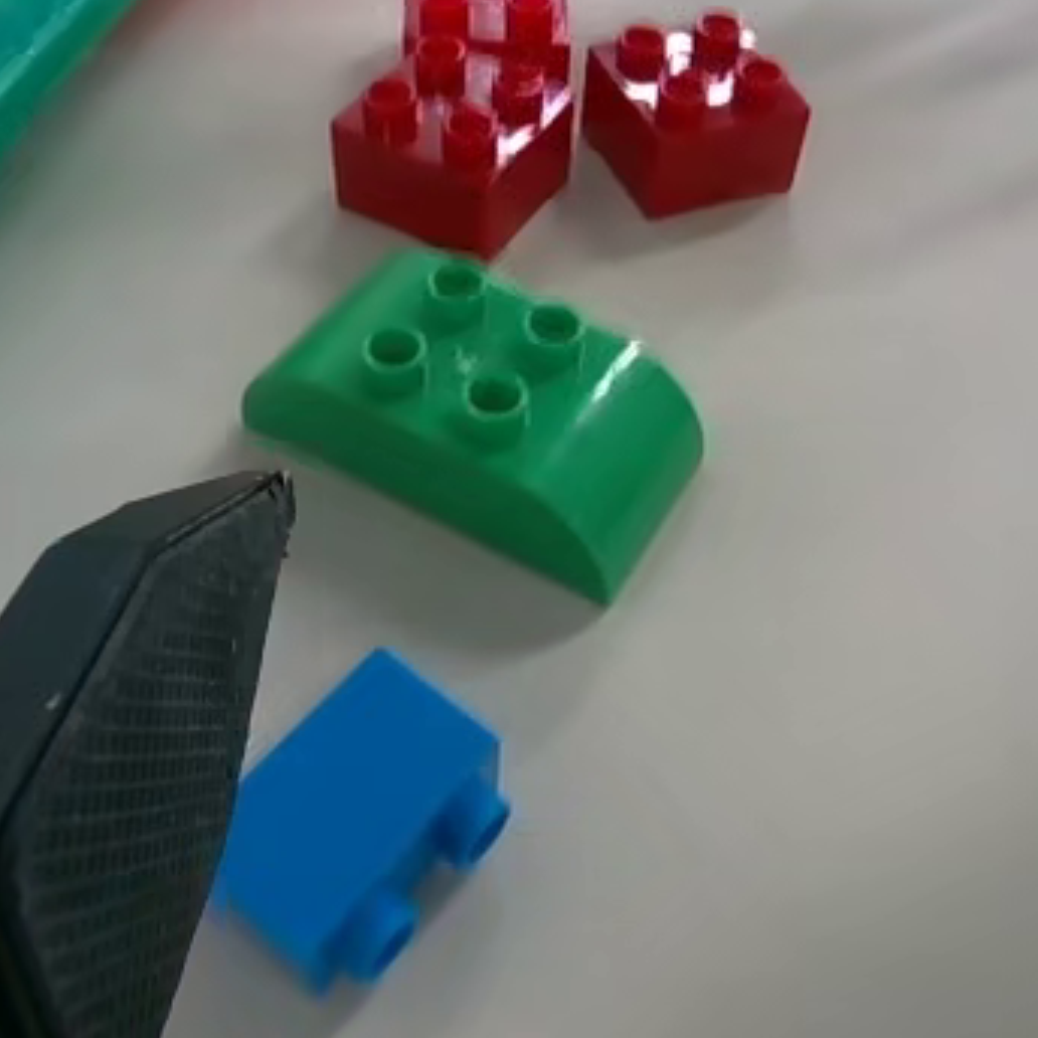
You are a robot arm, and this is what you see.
longest dimension the blue block at (357, 855)
Answer: A ruler laid along the blue block at (357, 855) would read about 31 millimeters.
Give your best guess for how wide the blue block at (357, 855) is.
Answer: The physical width of the blue block at (357, 855) comes out to 21 millimeters.
